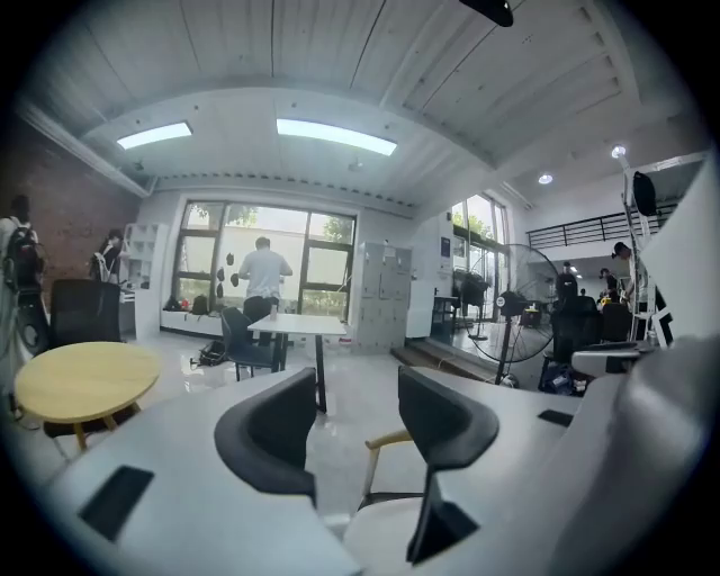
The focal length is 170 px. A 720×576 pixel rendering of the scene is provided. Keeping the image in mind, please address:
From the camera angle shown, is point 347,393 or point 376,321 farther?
point 376,321

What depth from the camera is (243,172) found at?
2582 mm

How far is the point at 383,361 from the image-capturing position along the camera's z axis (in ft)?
9.049

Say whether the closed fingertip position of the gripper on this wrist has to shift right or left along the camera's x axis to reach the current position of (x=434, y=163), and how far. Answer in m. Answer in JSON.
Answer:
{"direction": "right", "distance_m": 1.185}

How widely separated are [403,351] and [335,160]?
140.56 inches

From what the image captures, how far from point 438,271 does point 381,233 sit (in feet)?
6.028

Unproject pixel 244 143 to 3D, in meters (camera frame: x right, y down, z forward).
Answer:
(-1.764, -2.101, 1.861)

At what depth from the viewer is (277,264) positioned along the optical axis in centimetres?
217.3

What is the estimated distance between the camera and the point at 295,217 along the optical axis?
11.446ft

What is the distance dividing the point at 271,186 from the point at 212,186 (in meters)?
1.283

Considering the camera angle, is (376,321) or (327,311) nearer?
(376,321)

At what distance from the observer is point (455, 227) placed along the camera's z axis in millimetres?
4902

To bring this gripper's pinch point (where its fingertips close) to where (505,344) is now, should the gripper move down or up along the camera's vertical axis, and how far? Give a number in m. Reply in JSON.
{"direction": "down", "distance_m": 0.448}

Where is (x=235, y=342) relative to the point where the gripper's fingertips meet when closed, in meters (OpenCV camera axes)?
(-1.206, 0.531, 1.260)

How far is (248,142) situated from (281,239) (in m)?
1.955

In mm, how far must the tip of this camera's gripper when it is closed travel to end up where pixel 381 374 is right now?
2565

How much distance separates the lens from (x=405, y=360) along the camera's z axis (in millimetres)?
2676

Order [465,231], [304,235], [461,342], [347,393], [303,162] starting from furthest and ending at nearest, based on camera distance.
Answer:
1. [465,231]
2. [304,235]
3. [461,342]
4. [303,162]
5. [347,393]

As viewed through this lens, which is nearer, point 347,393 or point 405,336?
point 347,393

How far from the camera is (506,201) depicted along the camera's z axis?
5.956 metres

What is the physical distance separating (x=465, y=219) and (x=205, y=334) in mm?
7828

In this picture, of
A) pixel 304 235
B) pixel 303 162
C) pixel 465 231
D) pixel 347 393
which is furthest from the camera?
pixel 465 231

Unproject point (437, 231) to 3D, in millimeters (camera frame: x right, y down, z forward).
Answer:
(2069, -1377, 4337)

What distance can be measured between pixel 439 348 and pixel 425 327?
1.865ft

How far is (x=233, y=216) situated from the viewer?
3047 millimetres

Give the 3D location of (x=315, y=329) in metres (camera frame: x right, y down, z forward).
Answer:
(-0.383, 0.400, 1.384)

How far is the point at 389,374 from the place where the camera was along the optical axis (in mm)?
2302
